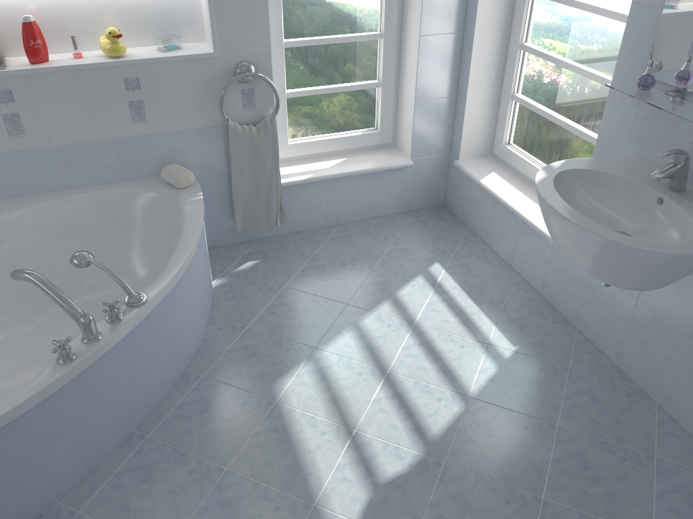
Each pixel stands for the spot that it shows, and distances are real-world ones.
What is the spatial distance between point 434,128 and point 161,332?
6.18ft

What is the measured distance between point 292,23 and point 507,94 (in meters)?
1.16

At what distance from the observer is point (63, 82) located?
8.30 feet

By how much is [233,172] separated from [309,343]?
3.15ft

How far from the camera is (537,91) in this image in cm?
294

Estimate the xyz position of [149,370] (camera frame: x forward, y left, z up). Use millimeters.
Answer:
(2180, 717, -404)

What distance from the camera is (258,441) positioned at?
214 cm

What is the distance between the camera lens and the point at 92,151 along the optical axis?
272cm

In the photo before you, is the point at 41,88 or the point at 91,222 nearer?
the point at 41,88

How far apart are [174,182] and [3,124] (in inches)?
28.6

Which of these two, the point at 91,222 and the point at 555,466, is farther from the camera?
the point at 91,222

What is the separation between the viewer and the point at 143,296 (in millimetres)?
2084

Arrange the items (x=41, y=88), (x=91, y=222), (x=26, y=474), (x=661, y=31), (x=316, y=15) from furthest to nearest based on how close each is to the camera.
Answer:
1. (x=316, y=15)
2. (x=91, y=222)
3. (x=41, y=88)
4. (x=661, y=31)
5. (x=26, y=474)

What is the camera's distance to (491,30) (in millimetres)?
3008

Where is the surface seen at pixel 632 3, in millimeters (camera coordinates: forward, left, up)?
(2056, -980, 878)

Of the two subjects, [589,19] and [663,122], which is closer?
[663,122]

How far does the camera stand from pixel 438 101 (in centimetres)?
323

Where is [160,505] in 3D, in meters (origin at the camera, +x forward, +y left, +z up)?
(1.92, 0.60, -0.79)

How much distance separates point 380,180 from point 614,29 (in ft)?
4.54

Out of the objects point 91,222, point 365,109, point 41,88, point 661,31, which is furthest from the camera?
point 365,109

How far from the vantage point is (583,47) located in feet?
8.52

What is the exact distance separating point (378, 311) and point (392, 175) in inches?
37.4

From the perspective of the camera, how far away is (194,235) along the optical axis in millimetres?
2448
